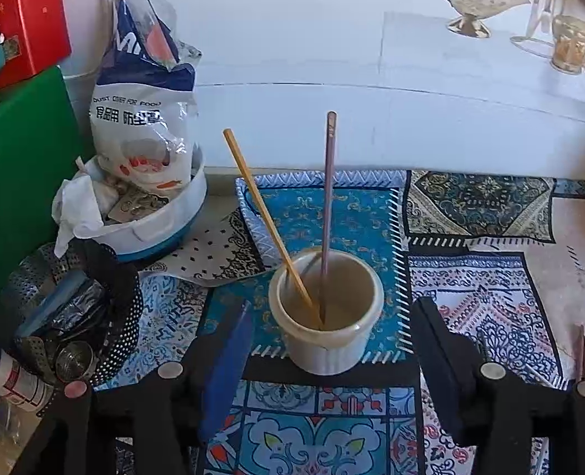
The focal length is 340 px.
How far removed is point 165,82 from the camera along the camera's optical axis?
28.8cm

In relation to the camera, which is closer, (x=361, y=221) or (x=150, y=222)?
(x=150, y=222)

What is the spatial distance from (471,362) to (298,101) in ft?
1.24

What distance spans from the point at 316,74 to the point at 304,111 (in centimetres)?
5.2

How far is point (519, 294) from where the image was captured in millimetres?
349

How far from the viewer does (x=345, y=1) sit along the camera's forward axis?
296 millimetres

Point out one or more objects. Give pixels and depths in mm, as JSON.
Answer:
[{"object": "white ribbed ceramic cup", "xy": [326, 312], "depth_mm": 304}]

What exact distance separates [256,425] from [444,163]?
1.285ft

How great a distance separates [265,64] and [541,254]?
17.50 inches

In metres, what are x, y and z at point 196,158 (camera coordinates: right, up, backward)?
(-0.119, 0.094, -0.398)

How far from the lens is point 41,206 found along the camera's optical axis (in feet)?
1.13

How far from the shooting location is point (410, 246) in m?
0.42

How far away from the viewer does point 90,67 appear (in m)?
0.38

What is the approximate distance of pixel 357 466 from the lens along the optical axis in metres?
0.25

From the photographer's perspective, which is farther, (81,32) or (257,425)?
(81,32)

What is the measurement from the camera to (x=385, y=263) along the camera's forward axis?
1.317ft

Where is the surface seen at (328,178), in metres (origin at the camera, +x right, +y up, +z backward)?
(0.030, 0.049, -0.282)
